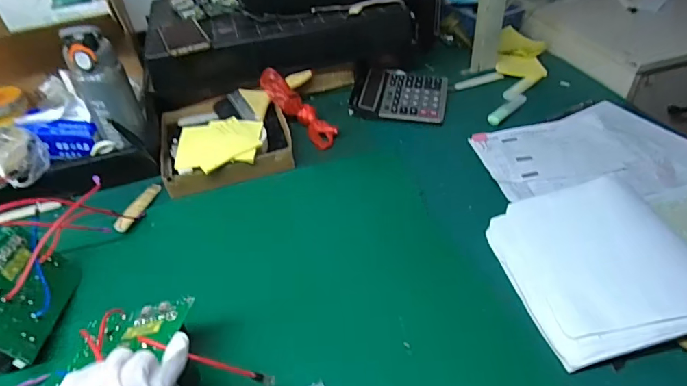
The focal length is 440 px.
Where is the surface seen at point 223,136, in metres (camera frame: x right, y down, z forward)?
(-0.209, -0.099, 0.764)

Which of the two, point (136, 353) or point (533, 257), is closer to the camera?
point (136, 353)

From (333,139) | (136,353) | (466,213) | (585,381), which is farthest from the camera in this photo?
(333,139)

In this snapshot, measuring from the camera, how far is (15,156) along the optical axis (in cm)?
67.6

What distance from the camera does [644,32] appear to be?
0.911 meters

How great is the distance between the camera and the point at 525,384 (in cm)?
46.1

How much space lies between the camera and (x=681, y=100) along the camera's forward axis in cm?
92.2

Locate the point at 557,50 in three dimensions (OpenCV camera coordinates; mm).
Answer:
(496, -332, 1006)

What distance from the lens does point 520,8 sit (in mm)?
1102

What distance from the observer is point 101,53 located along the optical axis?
0.666 m

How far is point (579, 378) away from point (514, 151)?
0.398 meters

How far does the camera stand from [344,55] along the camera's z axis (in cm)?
92.2

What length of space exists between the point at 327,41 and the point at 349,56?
2.87 inches

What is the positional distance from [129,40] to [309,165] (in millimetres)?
480

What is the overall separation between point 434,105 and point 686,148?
1.400 ft

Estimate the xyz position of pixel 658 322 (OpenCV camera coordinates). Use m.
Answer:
(0.334, 0.137, 0.459)

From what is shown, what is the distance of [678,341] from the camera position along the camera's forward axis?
1.542 feet

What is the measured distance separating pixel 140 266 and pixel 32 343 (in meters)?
0.172

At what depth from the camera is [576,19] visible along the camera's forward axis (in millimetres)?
970

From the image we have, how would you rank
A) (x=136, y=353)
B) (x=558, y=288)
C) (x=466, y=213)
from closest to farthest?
(x=136, y=353), (x=558, y=288), (x=466, y=213)

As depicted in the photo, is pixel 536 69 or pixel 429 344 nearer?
pixel 429 344

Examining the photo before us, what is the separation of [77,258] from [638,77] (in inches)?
40.41

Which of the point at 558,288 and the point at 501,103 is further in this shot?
the point at 501,103
